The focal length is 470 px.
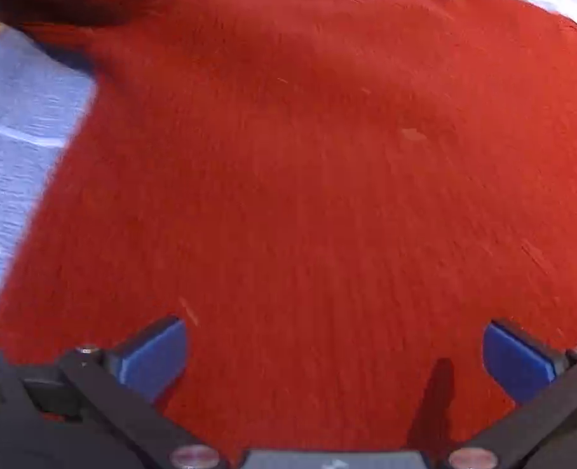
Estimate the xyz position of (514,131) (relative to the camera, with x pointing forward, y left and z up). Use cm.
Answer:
(29.5, -15.7, 7.1)

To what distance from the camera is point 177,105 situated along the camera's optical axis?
0.848 feet

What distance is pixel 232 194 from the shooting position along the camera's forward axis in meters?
0.23

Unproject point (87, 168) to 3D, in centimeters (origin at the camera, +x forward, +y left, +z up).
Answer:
(23.1, 10.7, 3.4)

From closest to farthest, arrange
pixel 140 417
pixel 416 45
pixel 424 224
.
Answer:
pixel 140 417
pixel 424 224
pixel 416 45

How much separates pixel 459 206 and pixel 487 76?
0.15 meters

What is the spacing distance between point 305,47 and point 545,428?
0.921 ft

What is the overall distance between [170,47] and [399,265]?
0.645ft

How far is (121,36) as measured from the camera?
11.06 inches

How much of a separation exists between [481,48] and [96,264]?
0.34 m

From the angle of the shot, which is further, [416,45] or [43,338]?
[416,45]

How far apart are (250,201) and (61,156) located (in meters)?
0.11

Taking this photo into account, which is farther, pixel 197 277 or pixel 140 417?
pixel 197 277

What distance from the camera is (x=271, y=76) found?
280 millimetres

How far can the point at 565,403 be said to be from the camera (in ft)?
0.24

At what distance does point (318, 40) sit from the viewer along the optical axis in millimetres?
303

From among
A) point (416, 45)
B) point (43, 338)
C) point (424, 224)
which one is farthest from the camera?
point (416, 45)

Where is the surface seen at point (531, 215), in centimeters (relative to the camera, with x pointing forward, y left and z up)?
(25.0, -14.3, 1.0)

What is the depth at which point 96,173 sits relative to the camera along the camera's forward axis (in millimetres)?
230

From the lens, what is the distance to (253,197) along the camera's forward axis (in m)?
0.23

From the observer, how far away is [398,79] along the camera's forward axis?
301 millimetres

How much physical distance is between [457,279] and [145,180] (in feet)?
0.53
